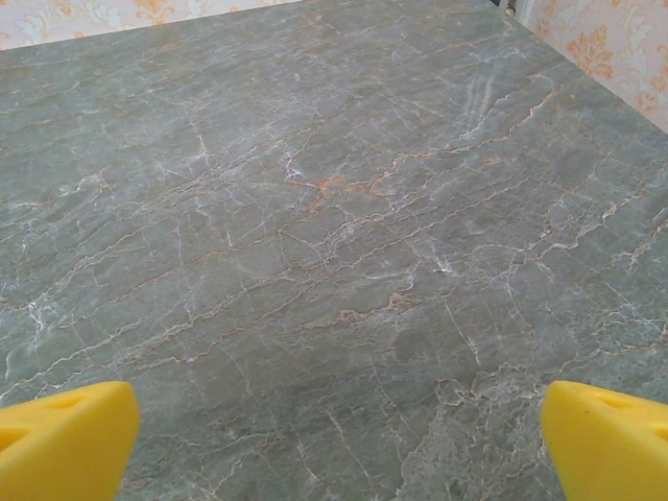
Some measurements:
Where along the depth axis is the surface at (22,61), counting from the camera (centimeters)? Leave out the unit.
34
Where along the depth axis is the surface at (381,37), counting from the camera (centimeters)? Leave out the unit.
34
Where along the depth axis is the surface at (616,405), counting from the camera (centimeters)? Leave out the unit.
8
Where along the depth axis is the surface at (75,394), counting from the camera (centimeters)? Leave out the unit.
8
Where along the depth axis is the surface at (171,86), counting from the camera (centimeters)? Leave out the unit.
31
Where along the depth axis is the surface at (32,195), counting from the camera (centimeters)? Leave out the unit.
24
